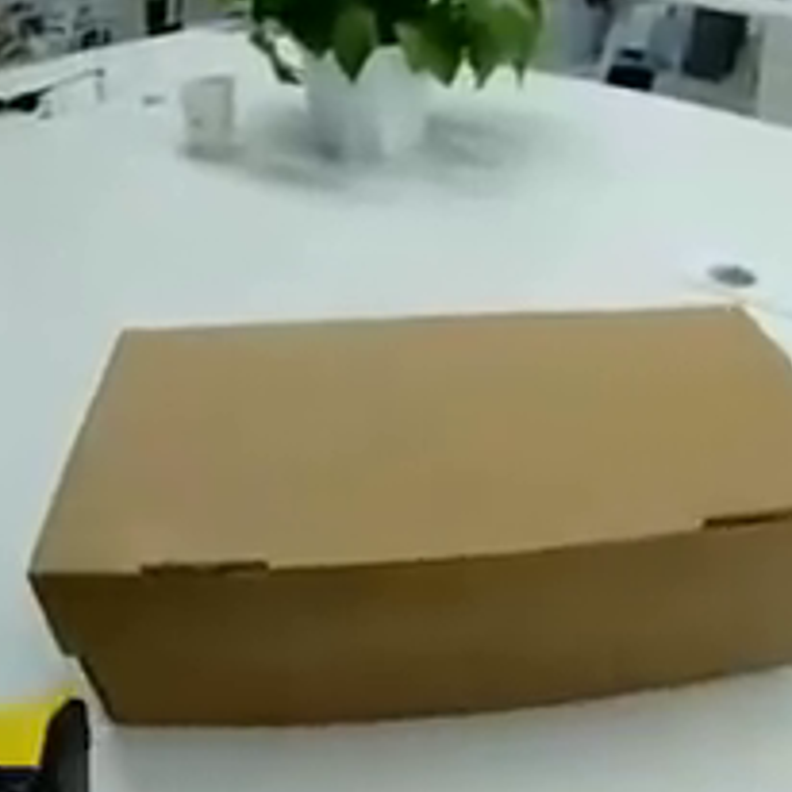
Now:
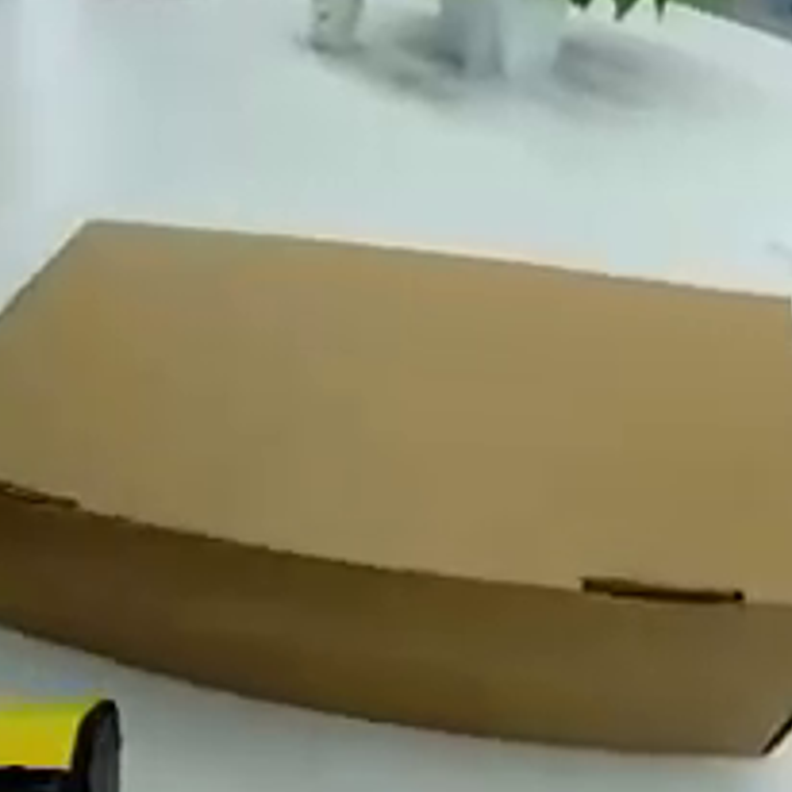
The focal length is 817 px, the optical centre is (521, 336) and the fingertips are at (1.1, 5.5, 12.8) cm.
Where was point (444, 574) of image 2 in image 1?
[571, 545]
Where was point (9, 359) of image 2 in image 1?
[108, 460]
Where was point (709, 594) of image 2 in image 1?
[781, 512]
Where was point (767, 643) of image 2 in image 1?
out of view
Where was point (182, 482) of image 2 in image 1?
[330, 528]
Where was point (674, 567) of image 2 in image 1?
[742, 501]
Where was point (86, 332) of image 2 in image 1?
[166, 425]
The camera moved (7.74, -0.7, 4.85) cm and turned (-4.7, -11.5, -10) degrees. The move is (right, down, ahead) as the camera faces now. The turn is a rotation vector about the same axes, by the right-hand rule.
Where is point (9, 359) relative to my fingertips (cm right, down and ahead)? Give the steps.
Same point in image 1: (108, 460)
Lens distortion: too large to triangulate
Estimated depth ≈ 23.5 cm
Right of the camera ≈ -17.2 cm
Down from the camera ≈ 0.8 cm
Offset = (right, down, depth) - fingertips = (-17.2, 0.8, 23.5) - (1.1, 5.5, 12.8) = (-18.3, -4.7, 10.7) cm
Would closing now pinch that exact spot? no
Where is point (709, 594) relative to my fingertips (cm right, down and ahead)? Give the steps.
Same point in image 1: (781, 512)
Lens distortion: significant, but it mostly cancels in the depth
Corrected for the turn = (781, 512) rotated by (4.7, 11.5, 10) degrees = (937, 515)
Shift in x = 937 - 709 = 228 px
Pixels from centre = 937 - 521 = 416 px
Depth = (focal length × move right - pixels from centre × move ahead) / shift = (817 × 7.74 - 416 × 4.85) / 228 = (6323.58 - 2017.6) / 228 = 4305.98 / 228 = 18.9 cm
Right of the camera ≈ 4.6 cm
Down from the camera ≈ 6.3 cm
Offset = (right, down, depth) - fingertips = (4.6, 6.3, 18.9) - (1.1, 5.5, 12.8) = (3.5, 0.8, 6.1) cm
Would closing now pinch that exact spot? no
